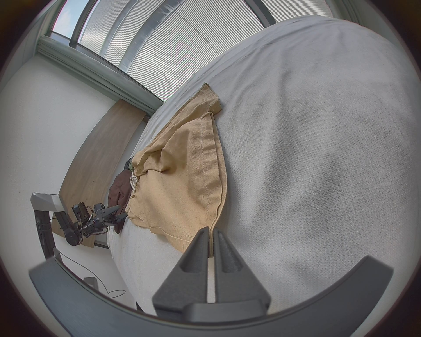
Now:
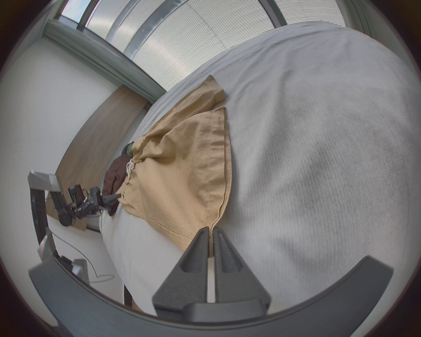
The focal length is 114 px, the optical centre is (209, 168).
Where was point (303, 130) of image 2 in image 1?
[311, 139]
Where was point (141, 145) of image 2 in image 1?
[142, 160]
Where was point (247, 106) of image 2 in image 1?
[247, 115]
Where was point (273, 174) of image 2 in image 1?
[282, 192]
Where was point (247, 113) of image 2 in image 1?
[247, 123]
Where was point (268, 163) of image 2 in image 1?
[275, 180]
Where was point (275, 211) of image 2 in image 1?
[286, 234]
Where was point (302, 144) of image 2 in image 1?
[312, 156]
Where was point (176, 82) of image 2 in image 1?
[173, 92]
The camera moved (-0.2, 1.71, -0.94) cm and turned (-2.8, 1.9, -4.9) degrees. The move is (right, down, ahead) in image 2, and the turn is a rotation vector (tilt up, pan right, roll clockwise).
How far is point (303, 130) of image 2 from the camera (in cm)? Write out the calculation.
Match in image 1: (311, 139)
Lens distortion: too large to triangulate
Estimated depth ~ 9.8 cm
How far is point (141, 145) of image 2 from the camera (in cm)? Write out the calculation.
Match in image 1: (142, 160)
Lens distortion: too large to triangulate
Estimated depth ~ 30.4 cm
